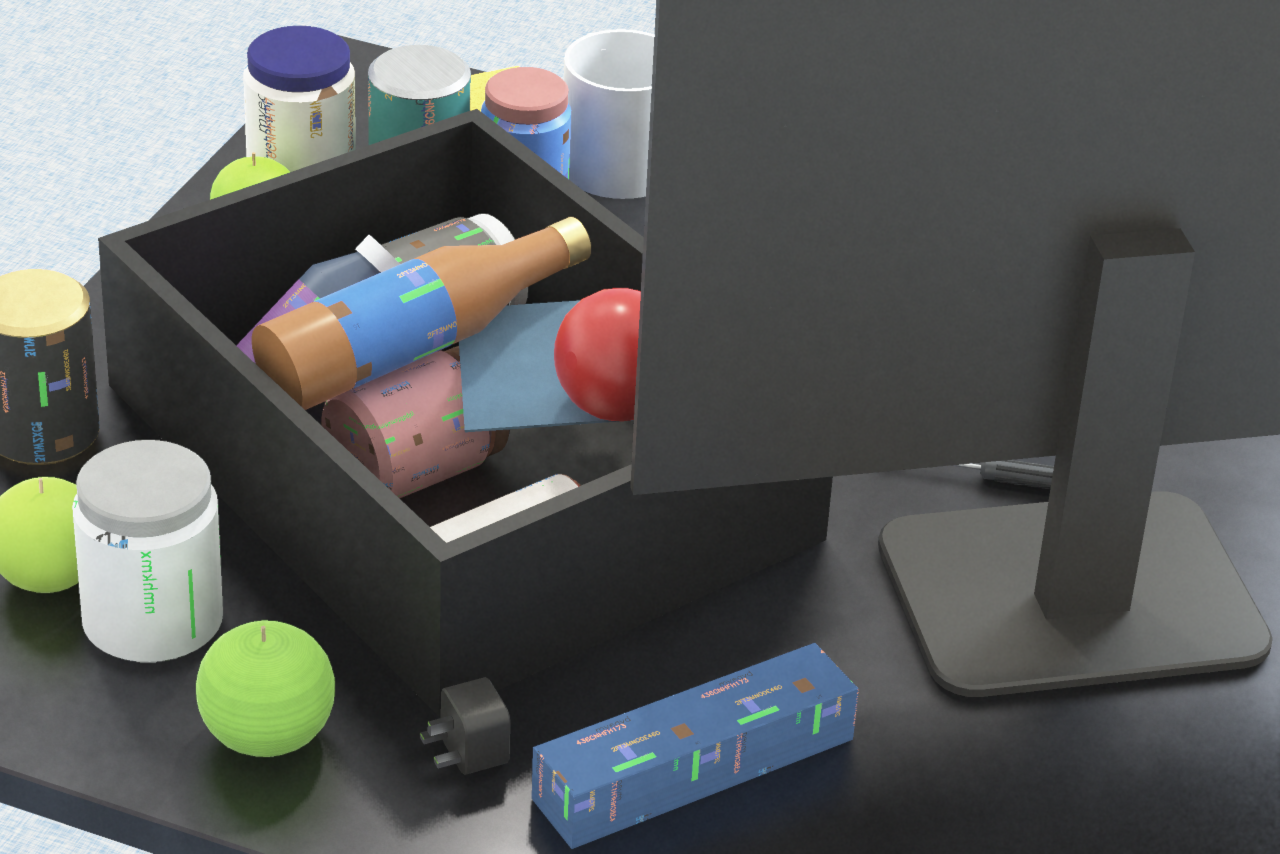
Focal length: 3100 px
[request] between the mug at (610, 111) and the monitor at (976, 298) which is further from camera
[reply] Out of the mug at (610, 111) and the monitor at (976, 298), the one further from the camera is the mug.
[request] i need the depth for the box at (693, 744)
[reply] The box at (693, 744) appears at a camera distance of 1.78 m.
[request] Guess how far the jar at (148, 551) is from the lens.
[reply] In this image, the depth of the jar at (148, 551) is roughly 1.82 m.
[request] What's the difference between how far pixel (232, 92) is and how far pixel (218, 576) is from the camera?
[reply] From the camera, pixel (232, 92) is more distant than pixel (218, 576) by 2.22 m.
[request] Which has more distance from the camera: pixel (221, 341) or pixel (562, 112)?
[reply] Looking at pixel (562, 112) and pixel (221, 341), the one further back is pixel (562, 112).
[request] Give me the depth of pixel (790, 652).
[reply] The camera depth at pixel (790, 652) is 1.84 m.
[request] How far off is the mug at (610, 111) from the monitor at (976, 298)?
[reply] The estimated distance from the mug at (610, 111) to the monitor at (976, 298) is 0.54 m.
